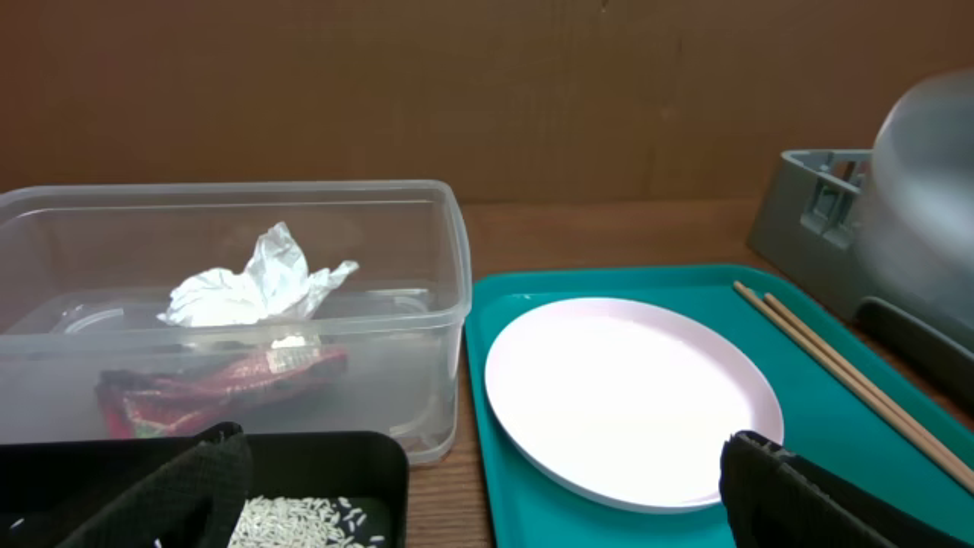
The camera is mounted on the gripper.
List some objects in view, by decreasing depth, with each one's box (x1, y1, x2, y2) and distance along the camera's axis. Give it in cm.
- gray dish rack: [749, 149, 974, 409]; 47.8 cm
- clear plastic container: [0, 181, 470, 463]; 38.6 cm
- crumpled white tissue: [158, 222, 359, 327]; 34.5 cm
- white oval plate: [485, 298, 784, 513]; 33.1 cm
- teal tray: [466, 265, 974, 548]; 33.0 cm
- black tray: [0, 432, 408, 548]; 25.7 cm
- red plastic wrapper: [96, 346, 347, 438]; 24.0 cm

